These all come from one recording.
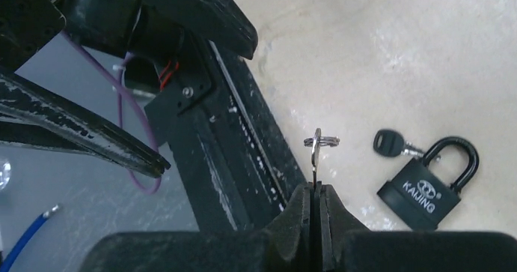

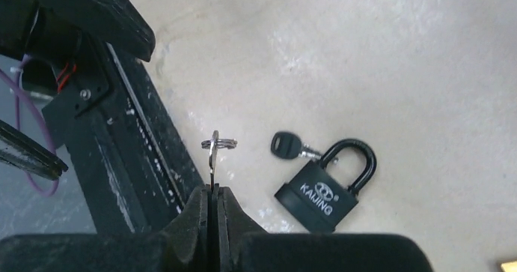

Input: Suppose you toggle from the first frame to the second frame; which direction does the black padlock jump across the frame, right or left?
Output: left
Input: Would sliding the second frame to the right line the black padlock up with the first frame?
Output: yes
